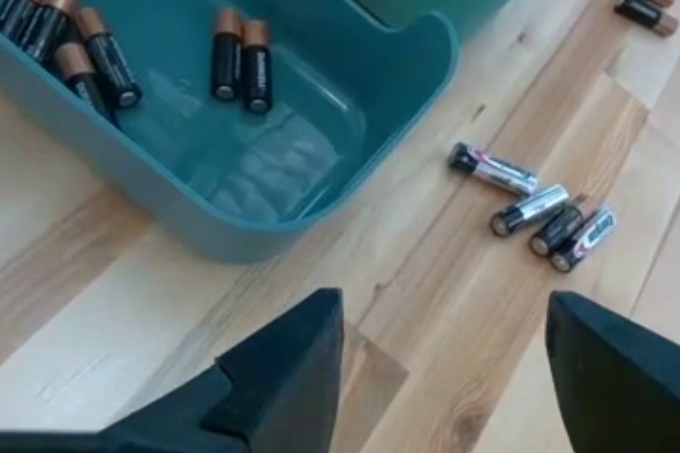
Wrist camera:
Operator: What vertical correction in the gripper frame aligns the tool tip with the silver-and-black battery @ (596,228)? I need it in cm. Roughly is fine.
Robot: down: 7
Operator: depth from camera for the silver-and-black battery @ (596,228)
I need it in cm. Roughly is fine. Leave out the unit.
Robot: 34
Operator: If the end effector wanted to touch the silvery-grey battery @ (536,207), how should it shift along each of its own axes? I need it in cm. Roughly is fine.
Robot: right: 7, down: 5 and forward: 22
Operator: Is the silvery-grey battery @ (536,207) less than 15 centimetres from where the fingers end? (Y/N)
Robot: N
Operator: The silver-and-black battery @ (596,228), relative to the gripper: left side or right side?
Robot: right
